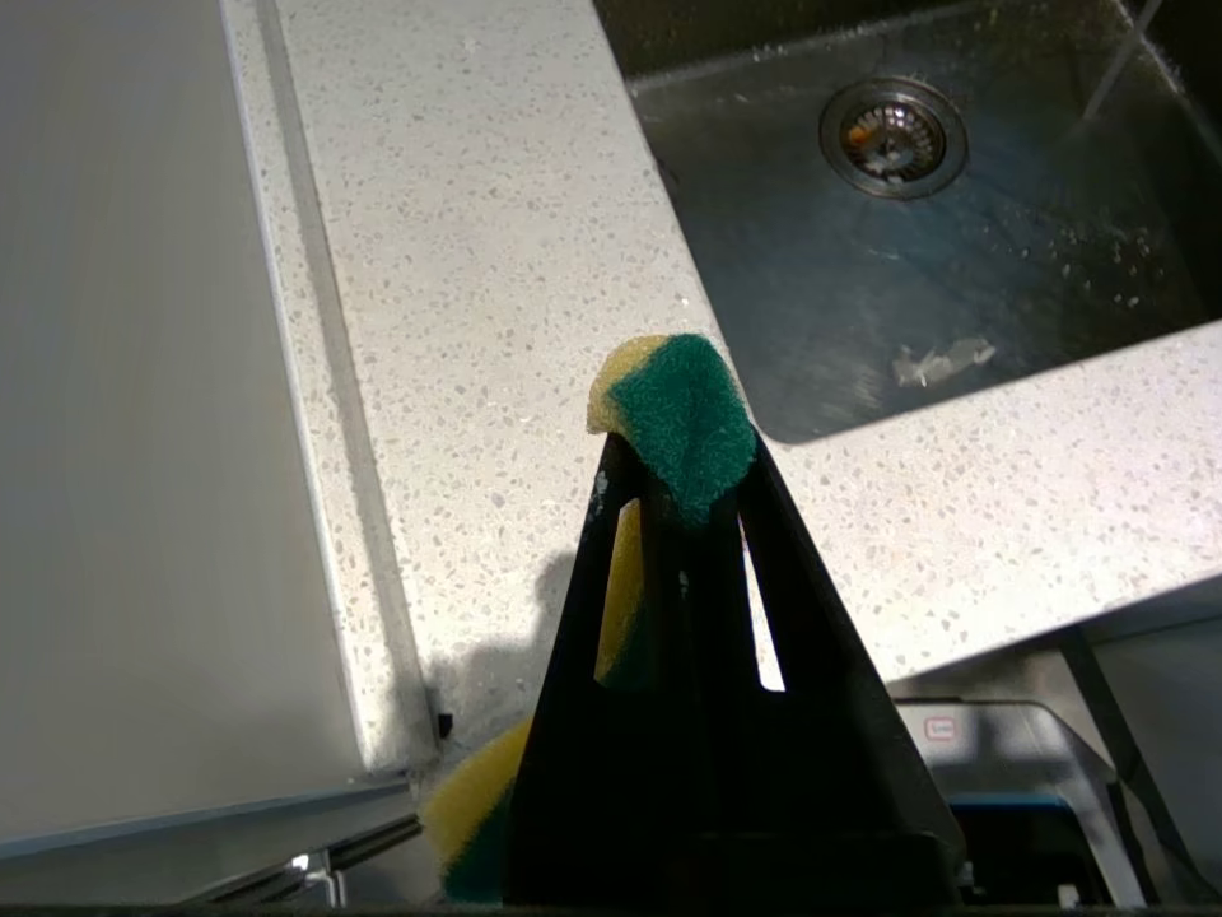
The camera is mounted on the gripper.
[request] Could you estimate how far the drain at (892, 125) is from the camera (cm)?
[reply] 68.0 centimetres.
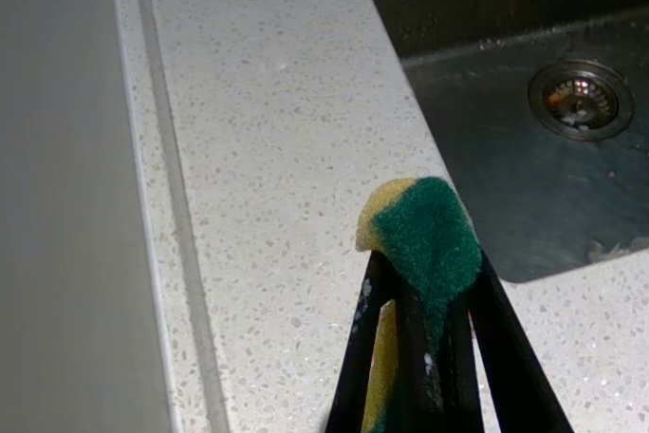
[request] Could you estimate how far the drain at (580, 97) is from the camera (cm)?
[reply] 71.2 centimetres.
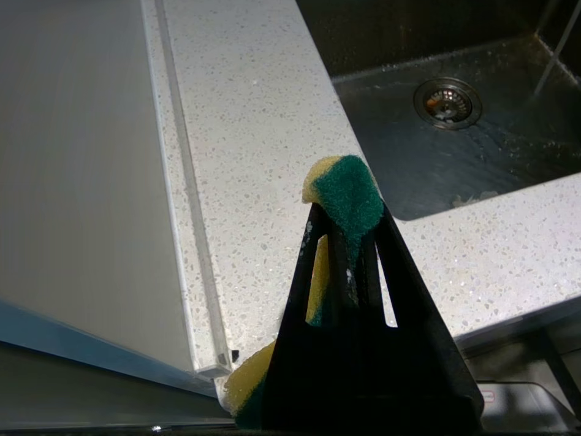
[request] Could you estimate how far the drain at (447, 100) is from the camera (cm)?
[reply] 71.2 centimetres.
